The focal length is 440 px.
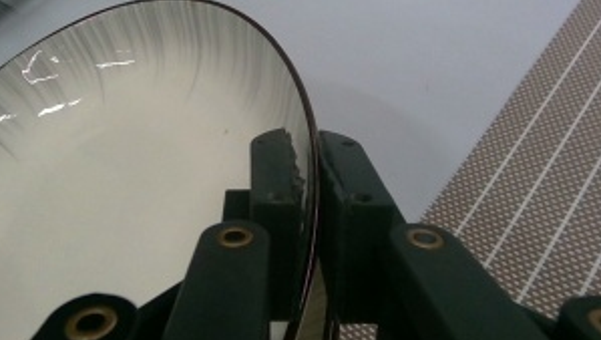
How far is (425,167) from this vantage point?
178 millimetres

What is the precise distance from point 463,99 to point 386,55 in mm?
44

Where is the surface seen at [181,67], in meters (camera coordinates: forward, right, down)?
(0.181, -0.051, -0.044)

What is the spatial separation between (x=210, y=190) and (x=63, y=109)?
0.085 meters

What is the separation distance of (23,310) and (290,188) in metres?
0.148

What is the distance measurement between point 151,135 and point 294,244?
132mm

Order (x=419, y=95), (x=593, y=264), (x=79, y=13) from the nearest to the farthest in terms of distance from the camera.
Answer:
(x=593, y=264) → (x=419, y=95) → (x=79, y=13)

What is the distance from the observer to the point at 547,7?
21.7 cm

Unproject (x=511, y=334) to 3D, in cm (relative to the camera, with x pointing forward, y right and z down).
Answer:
(5.3, 2.4, 1.9)

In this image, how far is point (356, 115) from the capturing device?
198mm

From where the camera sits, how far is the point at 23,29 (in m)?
0.291

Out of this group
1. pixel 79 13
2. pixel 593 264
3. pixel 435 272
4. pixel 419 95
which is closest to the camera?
pixel 435 272

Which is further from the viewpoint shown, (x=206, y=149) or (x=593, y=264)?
(x=206, y=149)

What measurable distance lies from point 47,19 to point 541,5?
0.311 meters

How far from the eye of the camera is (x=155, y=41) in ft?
0.593

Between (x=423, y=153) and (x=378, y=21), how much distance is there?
0.292 ft

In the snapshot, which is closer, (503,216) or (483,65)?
(503,216)

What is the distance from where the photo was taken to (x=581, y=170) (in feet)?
0.549

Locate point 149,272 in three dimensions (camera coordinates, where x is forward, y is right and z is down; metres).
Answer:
(0.169, -0.059, 0.040)

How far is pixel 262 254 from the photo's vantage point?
0.068 m

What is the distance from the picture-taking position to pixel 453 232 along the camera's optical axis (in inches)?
6.34

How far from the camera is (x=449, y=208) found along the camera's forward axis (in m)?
0.167
